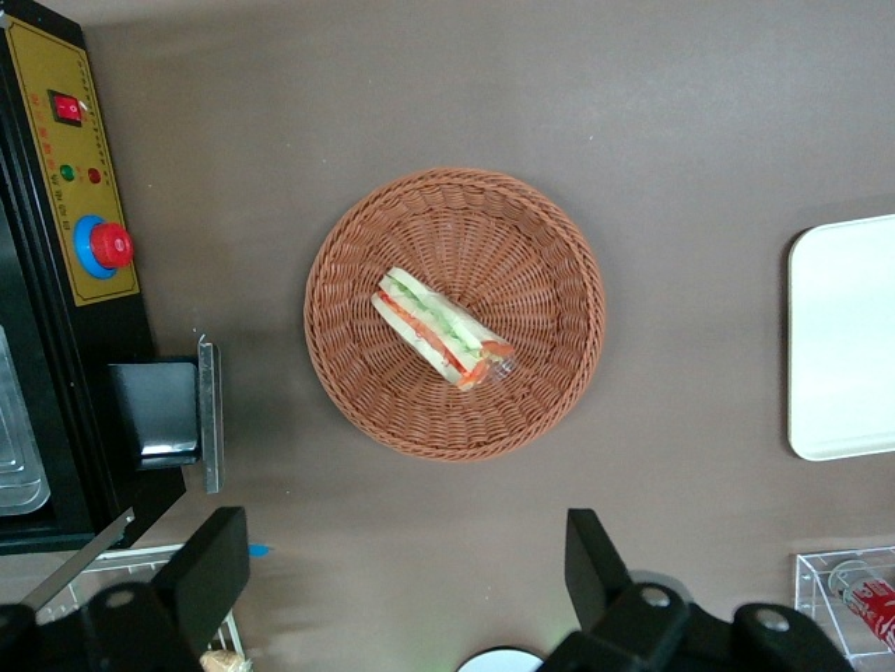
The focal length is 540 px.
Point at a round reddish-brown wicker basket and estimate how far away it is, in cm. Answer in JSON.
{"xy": [533, 238], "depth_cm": 54.4}
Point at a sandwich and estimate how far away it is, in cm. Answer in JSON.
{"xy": [439, 328], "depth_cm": 49.3}
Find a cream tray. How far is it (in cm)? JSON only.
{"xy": [845, 338], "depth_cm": 57.9}
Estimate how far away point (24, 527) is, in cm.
49.2
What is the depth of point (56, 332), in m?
0.45
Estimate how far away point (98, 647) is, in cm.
9.0
